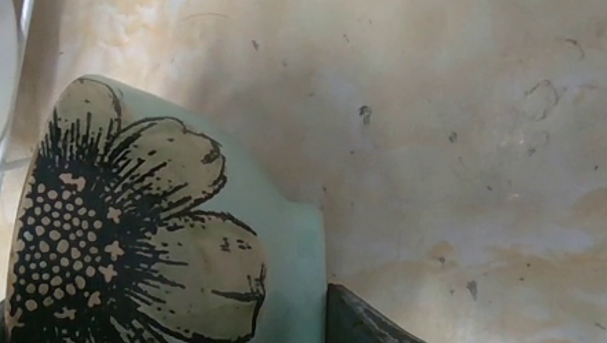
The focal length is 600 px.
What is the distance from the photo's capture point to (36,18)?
0.252 metres

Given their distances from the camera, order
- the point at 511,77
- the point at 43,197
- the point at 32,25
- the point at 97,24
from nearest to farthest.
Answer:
1. the point at 43,197
2. the point at 511,77
3. the point at 97,24
4. the point at 32,25

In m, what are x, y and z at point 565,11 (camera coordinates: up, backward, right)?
(0.037, -0.153, 0.060)

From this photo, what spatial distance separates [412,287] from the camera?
176 mm

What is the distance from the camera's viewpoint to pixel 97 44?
0.234m

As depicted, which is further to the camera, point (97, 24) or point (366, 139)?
point (97, 24)

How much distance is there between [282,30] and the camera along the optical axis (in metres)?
0.190

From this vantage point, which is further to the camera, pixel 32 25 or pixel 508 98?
pixel 32 25

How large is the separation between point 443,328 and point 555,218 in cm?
4.2

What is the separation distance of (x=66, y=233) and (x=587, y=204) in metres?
0.120

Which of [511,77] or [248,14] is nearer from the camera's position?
[511,77]

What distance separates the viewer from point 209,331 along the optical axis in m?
0.110

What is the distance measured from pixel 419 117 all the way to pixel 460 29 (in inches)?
0.96

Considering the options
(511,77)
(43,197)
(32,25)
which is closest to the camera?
(43,197)

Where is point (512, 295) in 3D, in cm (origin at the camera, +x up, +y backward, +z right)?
(-3.2, -16.3, 5.3)

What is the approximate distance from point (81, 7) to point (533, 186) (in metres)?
0.180

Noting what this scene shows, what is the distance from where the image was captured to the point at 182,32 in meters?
0.211

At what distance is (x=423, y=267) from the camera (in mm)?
175

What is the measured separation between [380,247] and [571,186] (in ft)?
0.171

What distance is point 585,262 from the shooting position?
15.4 cm

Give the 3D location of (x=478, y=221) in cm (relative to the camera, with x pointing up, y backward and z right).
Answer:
(-1.3, -16.6, 4.5)

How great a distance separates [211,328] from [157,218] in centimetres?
2.4

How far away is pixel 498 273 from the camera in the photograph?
0.164 m
